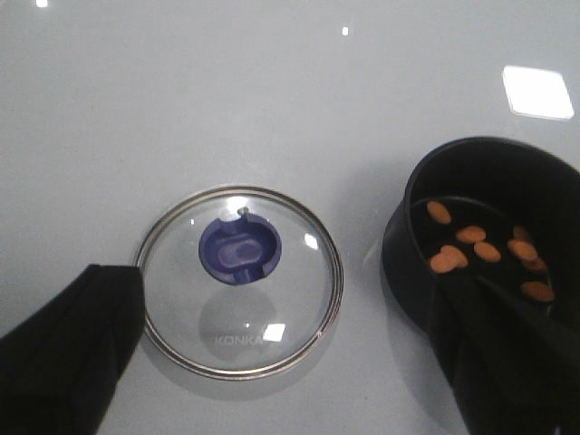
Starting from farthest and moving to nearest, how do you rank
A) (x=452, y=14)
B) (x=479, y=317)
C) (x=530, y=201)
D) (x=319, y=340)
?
(x=452, y=14) > (x=530, y=201) > (x=319, y=340) > (x=479, y=317)

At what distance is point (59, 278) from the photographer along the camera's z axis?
360 millimetres

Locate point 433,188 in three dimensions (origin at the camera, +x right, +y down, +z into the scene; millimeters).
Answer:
(134, -9, 418)

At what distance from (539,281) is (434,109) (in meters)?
0.21

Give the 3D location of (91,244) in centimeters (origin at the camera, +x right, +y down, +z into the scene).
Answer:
(-16.8, 3.9, 37.7)

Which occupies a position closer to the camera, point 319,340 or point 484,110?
point 319,340

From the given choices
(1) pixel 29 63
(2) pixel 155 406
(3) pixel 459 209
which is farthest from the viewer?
(1) pixel 29 63

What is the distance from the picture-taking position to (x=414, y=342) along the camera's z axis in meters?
0.36

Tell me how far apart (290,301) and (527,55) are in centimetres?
44.5

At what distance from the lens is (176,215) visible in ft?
1.31

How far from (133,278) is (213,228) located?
24.5 centimetres

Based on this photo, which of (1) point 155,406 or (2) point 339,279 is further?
(2) point 339,279

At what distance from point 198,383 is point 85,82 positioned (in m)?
0.33

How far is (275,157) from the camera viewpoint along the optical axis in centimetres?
44.5

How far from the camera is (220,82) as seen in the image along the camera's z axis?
0.49 meters

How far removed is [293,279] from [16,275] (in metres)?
0.22

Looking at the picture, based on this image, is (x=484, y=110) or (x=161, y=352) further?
(x=484, y=110)

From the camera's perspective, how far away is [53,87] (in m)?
0.46

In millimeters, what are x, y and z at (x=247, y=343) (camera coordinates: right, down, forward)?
(-34, 115, 349)

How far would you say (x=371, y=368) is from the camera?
35.0cm

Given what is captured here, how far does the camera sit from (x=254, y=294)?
0.37 metres

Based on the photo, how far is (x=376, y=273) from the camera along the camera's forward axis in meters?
0.39

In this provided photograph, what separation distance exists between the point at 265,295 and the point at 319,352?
0.06 meters
